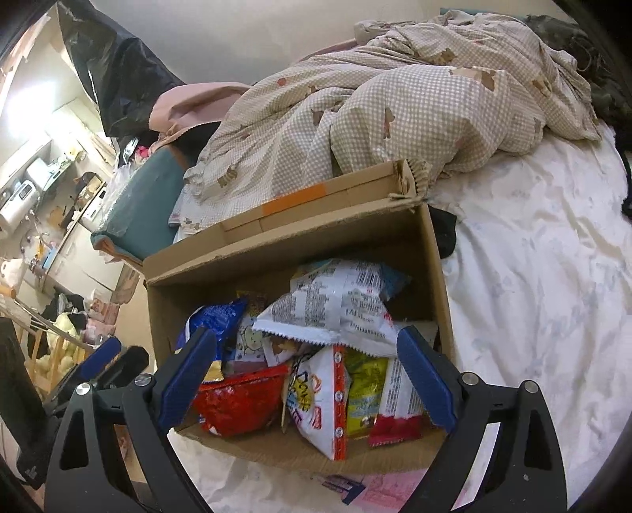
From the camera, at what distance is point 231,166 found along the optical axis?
1.755 feet

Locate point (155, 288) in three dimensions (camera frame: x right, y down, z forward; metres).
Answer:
(-0.171, 0.030, 0.238)

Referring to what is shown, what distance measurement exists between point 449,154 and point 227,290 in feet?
1.14

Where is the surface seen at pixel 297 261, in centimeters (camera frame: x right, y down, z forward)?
(-0.8, 0.0, 23.9)

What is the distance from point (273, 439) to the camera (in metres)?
0.19

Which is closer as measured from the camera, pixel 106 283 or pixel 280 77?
pixel 280 77

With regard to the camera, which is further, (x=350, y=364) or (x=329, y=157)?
(x=329, y=157)

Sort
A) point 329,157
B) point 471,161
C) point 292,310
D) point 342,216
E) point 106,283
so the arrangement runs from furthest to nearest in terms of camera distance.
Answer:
point 106,283, point 329,157, point 471,161, point 292,310, point 342,216

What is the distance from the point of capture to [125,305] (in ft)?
5.74

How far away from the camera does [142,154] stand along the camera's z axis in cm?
73.5

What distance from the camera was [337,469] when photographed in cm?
13.2

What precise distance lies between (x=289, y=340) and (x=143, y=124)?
0.96m

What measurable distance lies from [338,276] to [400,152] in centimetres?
22.0

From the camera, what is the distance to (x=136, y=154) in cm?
73.8

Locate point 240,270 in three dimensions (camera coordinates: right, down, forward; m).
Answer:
(-0.065, 0.008, 0.234)

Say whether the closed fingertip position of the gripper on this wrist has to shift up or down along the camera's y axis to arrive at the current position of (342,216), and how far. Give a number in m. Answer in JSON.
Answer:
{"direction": "up", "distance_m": 0.065}

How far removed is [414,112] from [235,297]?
1.105ft

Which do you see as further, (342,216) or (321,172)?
(321,172)

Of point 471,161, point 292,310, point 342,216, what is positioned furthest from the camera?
point 471,161

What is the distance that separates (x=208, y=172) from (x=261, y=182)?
0.704ft

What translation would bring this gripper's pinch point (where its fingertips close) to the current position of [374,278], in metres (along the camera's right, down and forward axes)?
(0.048, -0.025, 0.042)

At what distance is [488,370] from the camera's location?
0.555ft

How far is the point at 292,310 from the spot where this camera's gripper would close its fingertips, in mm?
52

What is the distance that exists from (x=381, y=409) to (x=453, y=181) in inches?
12.41

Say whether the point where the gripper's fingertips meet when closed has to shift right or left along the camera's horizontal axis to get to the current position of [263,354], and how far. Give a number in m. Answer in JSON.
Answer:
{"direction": "left", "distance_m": 0.043}

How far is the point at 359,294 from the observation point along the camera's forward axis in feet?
0.53

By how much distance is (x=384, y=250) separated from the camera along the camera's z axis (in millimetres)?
230
